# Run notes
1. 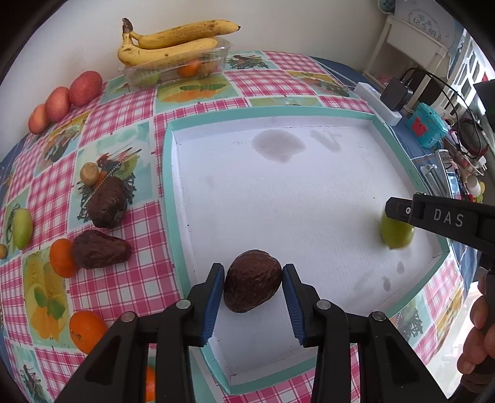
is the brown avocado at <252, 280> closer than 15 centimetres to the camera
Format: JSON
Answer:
{"result": true}
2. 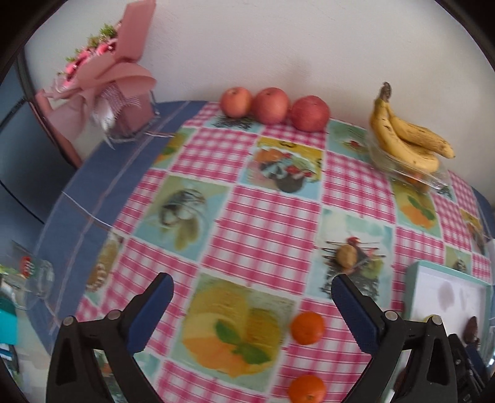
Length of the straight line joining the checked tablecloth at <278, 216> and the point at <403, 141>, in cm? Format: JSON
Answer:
{"result_cm": 27.3}
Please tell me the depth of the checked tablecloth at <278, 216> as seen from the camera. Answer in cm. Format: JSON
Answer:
{"result_cm": 24.2}
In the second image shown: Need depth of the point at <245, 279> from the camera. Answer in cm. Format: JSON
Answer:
{"result_cm": 20.6}
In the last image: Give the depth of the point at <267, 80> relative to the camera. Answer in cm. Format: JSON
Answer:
{"result_cm": 33.9}
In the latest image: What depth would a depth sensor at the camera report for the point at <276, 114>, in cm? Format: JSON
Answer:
{"result_cm": 31.7}
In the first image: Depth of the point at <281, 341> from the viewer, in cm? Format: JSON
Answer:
{"result_cm": 12.2}
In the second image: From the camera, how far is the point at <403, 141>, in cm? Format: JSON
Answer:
{"result_cm": 23.6}
